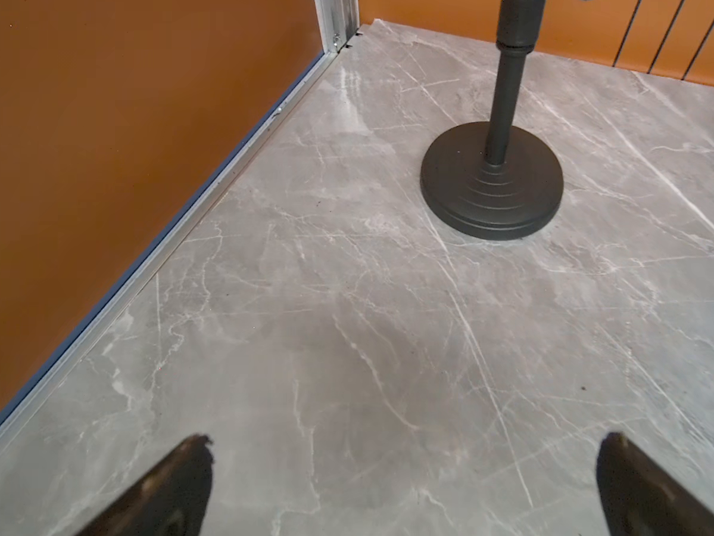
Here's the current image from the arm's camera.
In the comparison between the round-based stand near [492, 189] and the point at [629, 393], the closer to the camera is the point at [629, 393].
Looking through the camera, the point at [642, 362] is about 226 mm away.
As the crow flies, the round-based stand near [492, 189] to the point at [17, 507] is 319 mm.
